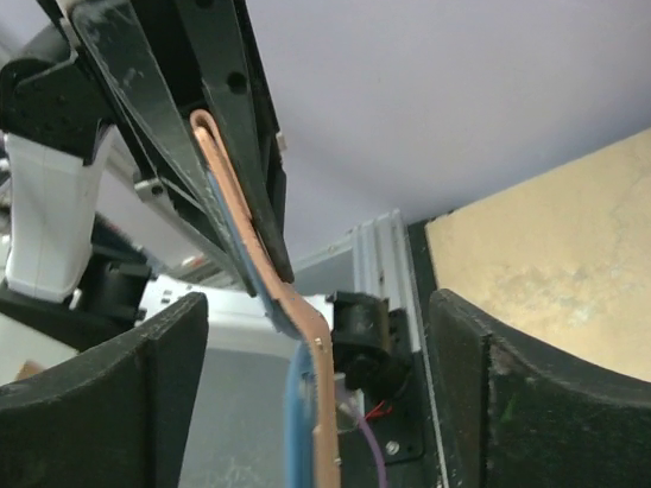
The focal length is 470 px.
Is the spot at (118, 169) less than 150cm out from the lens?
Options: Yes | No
Yes
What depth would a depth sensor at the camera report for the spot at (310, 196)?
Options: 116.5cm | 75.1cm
75.1cm
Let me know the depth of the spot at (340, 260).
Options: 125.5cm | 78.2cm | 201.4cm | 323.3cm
78.2cm
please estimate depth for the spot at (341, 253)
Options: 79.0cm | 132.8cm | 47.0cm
79.0cm
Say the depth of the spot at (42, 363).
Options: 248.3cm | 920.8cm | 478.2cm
248.3cm
